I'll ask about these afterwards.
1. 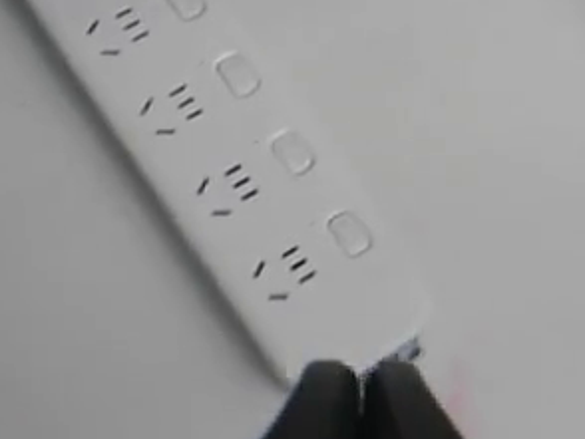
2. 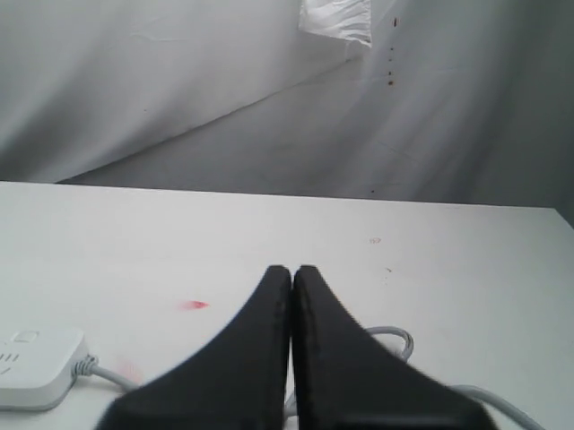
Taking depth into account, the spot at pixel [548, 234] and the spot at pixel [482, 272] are 15.2 cm apart.
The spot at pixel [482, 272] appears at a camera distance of 51.6 cm.
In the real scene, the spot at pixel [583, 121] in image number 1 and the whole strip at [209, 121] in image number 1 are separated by 17.8 cm, point to point.
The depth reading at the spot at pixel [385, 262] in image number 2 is 53.5 cm.
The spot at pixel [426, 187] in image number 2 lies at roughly 94.5 cm from the camera.
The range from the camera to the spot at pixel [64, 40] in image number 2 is 83.9 cm.
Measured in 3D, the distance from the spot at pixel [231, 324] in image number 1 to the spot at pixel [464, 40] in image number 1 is 17.5 cm.
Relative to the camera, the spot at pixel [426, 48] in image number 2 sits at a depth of 82.8 cm.
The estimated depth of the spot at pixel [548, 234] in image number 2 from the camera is 59.6 cm.
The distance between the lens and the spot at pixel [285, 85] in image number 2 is 86.5 cm.
